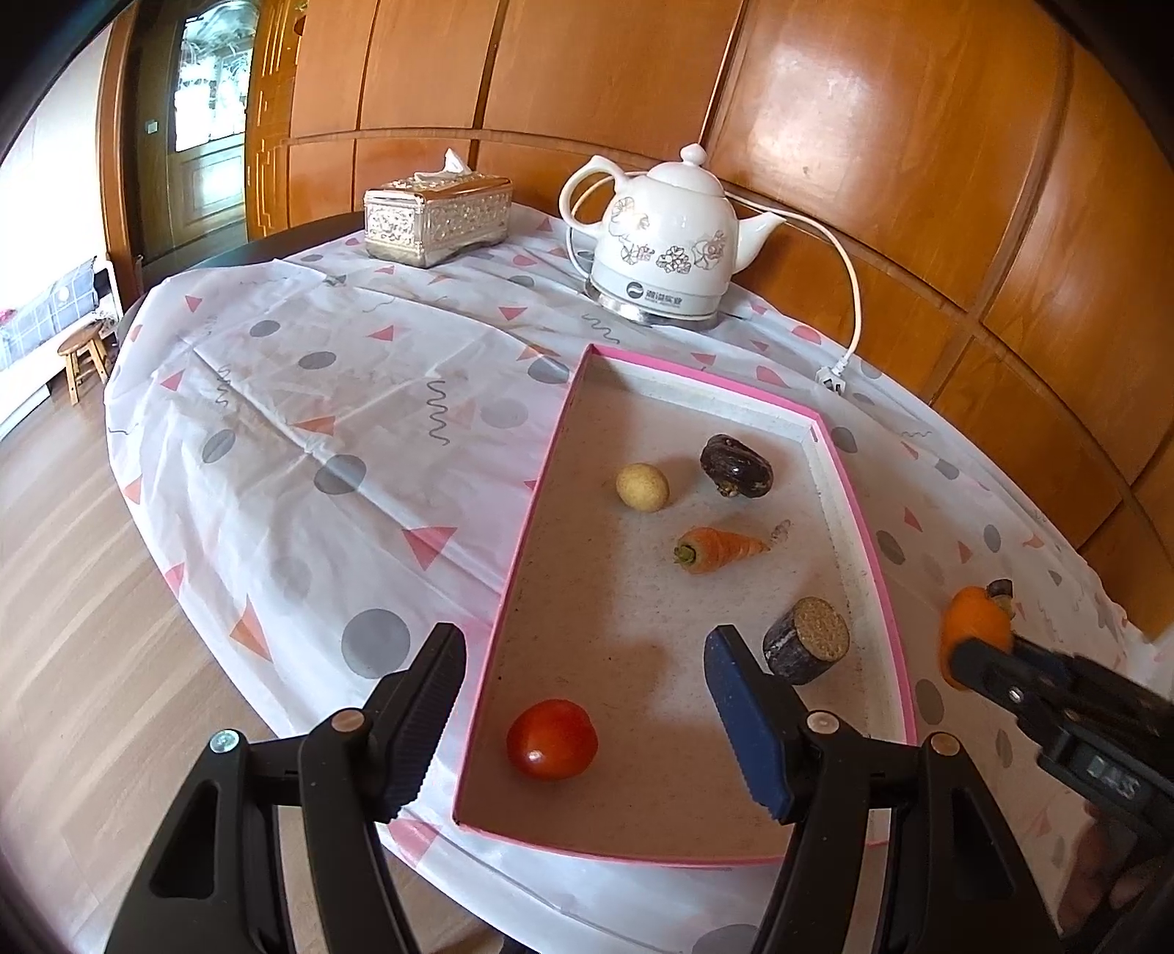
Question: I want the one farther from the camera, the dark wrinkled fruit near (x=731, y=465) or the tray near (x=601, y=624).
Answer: the dark wrinkled fruit

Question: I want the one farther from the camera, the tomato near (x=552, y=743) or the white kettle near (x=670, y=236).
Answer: the white kettle

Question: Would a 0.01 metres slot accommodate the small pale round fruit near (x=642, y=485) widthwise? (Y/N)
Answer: N

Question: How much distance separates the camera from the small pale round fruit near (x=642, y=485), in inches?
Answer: 8.8 inches

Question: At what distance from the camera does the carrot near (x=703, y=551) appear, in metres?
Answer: 0.204 metres

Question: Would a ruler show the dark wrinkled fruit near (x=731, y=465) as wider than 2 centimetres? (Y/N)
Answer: Y

